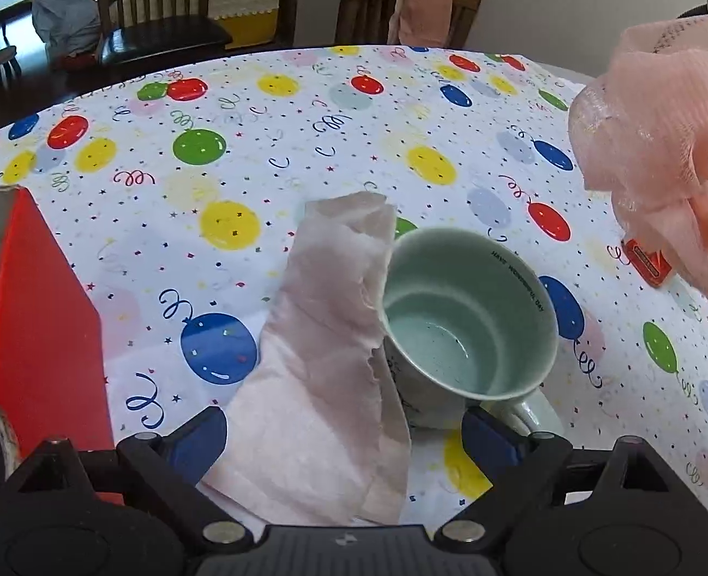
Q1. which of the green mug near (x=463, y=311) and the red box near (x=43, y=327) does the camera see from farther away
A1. green mug

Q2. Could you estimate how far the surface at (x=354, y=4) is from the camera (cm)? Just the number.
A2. 76.0

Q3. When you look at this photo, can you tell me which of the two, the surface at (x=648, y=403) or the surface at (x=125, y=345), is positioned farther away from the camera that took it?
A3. surface at (x=648, y=403)

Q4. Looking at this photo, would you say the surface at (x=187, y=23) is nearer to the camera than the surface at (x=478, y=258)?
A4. No.

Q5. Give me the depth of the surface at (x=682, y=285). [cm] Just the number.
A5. 33.8

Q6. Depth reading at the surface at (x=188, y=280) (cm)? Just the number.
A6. 23.3

